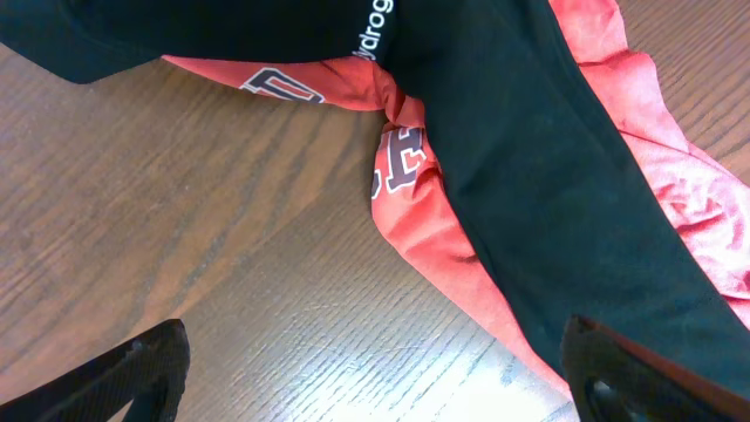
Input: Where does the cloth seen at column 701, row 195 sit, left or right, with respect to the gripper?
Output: Right
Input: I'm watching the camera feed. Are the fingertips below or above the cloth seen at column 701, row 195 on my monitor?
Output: Below
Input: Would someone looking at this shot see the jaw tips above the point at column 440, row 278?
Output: No
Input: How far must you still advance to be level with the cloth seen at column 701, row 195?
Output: 16 cm
